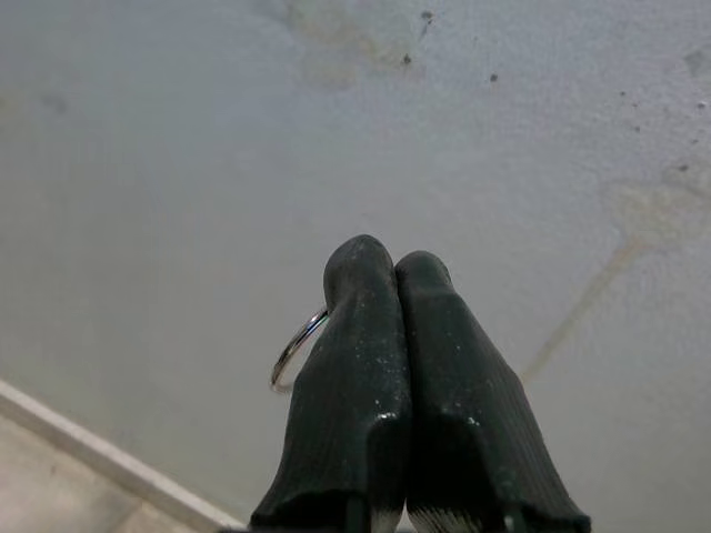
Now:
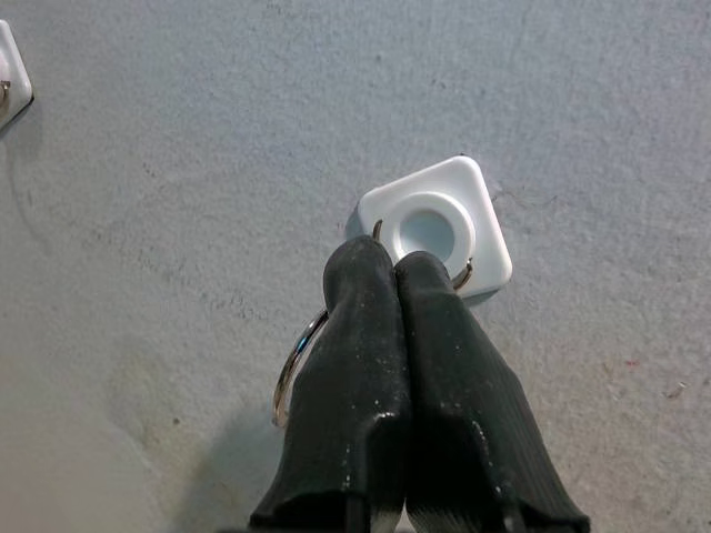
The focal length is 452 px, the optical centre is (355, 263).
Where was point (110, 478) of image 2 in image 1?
[285, 60]
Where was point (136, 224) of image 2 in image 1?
out of view
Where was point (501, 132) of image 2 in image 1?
out of view
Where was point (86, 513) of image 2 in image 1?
[261, 99]
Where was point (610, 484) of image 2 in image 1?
out of view
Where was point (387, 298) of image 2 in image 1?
on the gripper
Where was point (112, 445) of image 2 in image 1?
[287, 32]
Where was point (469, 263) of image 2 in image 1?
out of view
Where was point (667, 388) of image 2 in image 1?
out of view
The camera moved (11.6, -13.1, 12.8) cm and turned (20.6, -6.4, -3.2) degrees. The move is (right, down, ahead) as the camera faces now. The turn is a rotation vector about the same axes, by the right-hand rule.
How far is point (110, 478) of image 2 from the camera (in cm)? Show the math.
Match in image 1: (285, 60)
Lens distortion: small
With the camera's turn undone = (285, 60) rotated by (-20.6, 6.4, 3.2) degrees = (346, 234)
Parallax in y = 234 - 478 = -244 px
Pixels from centre = 234 - 263 = -29 px
Depth = (focal length * move down - pixels from centre * move ahead) / parallax = (452 * (-13.1) - (-29) * 12.8) / (-244) = (-5921.2 - (-371.2)) / (-244) = -5550 / (-244) = 22.7 cm
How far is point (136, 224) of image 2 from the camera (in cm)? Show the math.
Match in image 1: out of view, so can't triangulate
Depth ~ 19.7 cm
